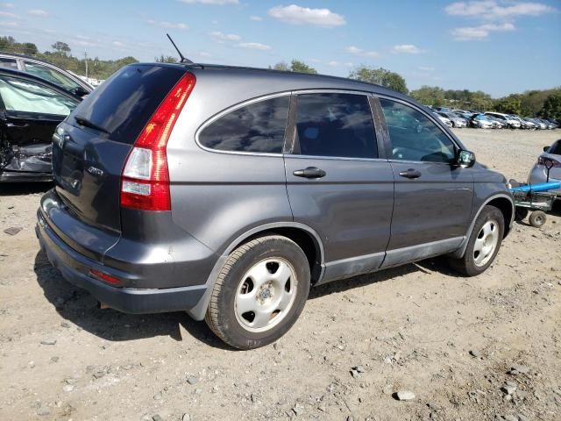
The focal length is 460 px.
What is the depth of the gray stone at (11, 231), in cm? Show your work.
Opposite edges: (3, 231), (21, 229)
True size ≈ 19.5 cm
Size in pixels = √((21 - 3)² + (231 - 229)²) = 18 px
Distance from the camera = focal length · true size / size in pixels = 460 · 19.5 / 18 = 498.3 cm
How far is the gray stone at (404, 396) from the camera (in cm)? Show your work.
Opposite edges: (396, 395), (415, 395)
True size ≈ 12.1 cm
Size in pixels = 415 - 396 = 19 px
Distance from the camera = focal length · true size / size in pixels = 460 · 12.1 / 19 = 292.9 cm
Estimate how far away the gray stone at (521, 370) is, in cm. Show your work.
Opposite edges: (510, 369), (529, 369)
True size ≈ 13.1 cm
Size in pixels = 529 - 510 = 19 px
Distance from the camera = focal length · true size / size in pixels = 460 · 13.1 / 19 = 317.2 cm
